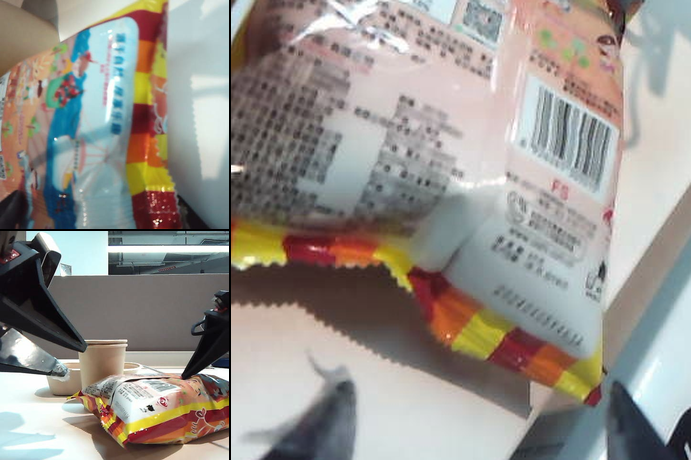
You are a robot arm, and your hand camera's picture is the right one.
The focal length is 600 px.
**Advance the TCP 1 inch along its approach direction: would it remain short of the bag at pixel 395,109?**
Yes.

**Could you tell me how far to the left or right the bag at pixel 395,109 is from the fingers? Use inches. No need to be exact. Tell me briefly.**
Close to 1 inch left.

